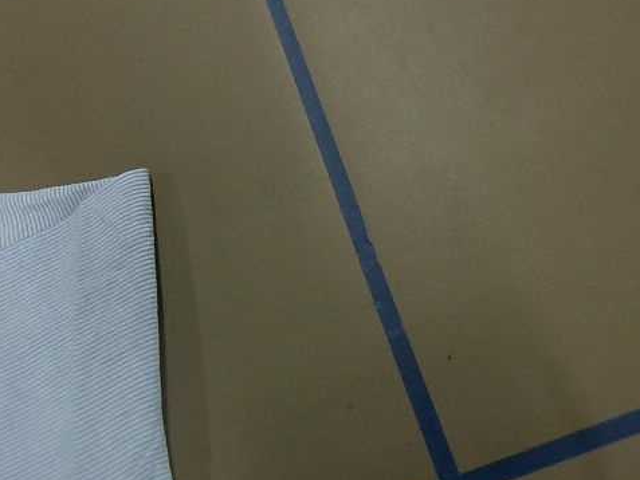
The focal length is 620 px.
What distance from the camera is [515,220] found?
32.0 centimetres

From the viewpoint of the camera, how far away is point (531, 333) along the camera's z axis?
303 millimetres

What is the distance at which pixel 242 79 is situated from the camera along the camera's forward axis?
0.38 m

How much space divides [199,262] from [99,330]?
0.208 ft

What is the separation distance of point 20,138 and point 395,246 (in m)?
0.24

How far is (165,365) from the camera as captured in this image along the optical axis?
1.094ft

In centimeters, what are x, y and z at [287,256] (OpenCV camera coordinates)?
(-1.7, 0.9, 33.8)

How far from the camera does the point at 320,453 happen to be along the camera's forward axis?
0.31 metres

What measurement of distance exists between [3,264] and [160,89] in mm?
138

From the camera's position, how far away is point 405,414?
303mm

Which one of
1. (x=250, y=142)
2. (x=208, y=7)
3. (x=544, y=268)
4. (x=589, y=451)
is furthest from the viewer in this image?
(x=208, y=7)

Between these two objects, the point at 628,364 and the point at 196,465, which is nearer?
the point at 628,364

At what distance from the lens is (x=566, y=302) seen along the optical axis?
30.4 centimetres

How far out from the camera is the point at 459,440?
0.969 ft

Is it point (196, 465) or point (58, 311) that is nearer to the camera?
point (196, 465)

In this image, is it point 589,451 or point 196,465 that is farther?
point 196,465

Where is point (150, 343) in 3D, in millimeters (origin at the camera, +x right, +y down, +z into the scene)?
(-88, 54, 328)

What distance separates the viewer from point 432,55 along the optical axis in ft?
1.17

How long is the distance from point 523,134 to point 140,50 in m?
0.24

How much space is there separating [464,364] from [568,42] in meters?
0.19

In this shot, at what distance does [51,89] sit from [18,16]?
0.220 ft

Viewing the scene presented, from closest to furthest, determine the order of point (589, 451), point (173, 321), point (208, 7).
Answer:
1. point (589, 451)
2. point (173, 321)
3. point (208, 7)

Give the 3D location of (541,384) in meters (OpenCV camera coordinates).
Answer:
(0.107, 0.069, 0.296)
